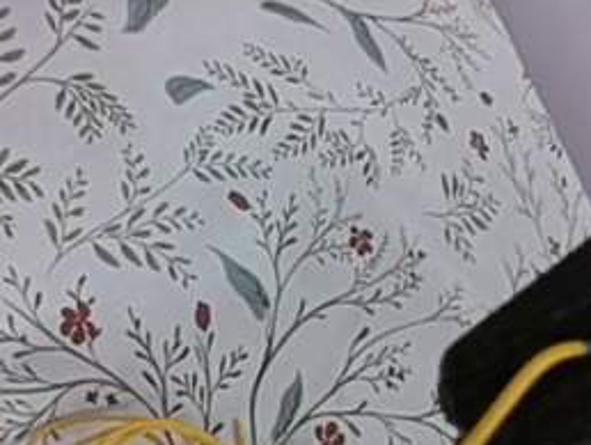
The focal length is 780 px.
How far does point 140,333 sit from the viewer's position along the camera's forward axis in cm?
24.8

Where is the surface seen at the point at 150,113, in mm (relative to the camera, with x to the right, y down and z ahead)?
(-53, -40, 282)

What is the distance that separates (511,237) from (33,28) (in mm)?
272

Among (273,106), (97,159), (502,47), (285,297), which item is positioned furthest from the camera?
(502,47)

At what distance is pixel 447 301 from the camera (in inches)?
14.10

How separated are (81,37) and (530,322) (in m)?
0.232

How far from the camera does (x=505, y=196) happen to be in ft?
1.393

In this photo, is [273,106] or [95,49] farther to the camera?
[273,106]

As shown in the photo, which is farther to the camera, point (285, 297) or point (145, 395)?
point (285, 297)

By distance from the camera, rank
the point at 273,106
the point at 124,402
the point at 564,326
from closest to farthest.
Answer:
the point at 564,326 → the point at 124,402 → the point at 273,106

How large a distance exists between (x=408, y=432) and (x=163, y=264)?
12.6 cm

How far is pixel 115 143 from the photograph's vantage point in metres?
0.268

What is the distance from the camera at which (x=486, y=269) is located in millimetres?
389

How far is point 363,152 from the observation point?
1.160ft

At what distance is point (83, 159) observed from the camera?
0.256 meters

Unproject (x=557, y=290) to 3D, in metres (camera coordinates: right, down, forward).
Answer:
(0.028, 0.007, 0.080)

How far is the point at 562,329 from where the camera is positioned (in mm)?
78

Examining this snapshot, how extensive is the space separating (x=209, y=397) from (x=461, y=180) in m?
0.202

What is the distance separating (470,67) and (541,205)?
9.2 centimetres

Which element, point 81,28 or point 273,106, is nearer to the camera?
point 81,28

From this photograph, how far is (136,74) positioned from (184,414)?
0.406 ft

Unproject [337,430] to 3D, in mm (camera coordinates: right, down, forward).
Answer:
(16, 78, 288)

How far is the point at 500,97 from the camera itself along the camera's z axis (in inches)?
18.10
